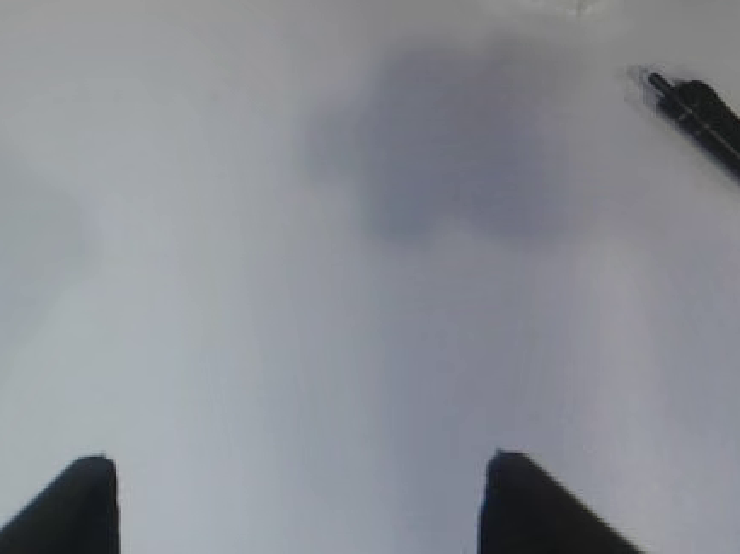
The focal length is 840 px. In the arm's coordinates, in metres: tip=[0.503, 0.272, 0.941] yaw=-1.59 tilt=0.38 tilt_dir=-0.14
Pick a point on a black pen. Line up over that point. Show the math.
Black pen: at (689, 104)
Where the gripper would land: (268, 393)
Error right in the image ~ 0.142 m
Error up in the image ~ 0.100 m
Image right, in the arm's axes = (cos(yaw), sin(yaw)) = (cos(-1.59), sin(-1.59)) = (-0.019, -1.000)
Image up, in the arm's axes = (-sin(yaw), cos(yaw)) = (1.000, -0.019)
Move = error right * image right + error up * image up = 0.142 * (-0.019, -1.000) + 0.100 * (1.000, -0.019) = (0.097, -0.144) m
Goal = tip + move = (0.503, 0.272) + (0.097, -0.144) = (0.600, 0.128) m
Length of the move = sqrt(0.097**2 + (-0.144)**2) = 0.174 m
Lined up before moving (within 0.02 m)? 0.174 >= 0.02, so no
